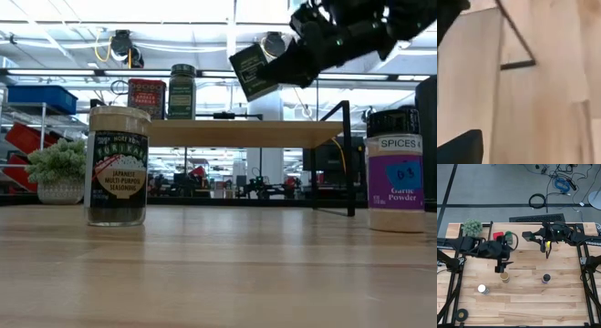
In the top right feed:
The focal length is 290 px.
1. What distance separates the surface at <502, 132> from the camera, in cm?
45.9 cm
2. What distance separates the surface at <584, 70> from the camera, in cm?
45.9 cm
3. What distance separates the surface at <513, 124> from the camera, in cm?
45.9 cm
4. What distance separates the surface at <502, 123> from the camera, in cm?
46.7 cm
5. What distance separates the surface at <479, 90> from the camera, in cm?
32.8 cm
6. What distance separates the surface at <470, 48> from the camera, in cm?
36.2 cm
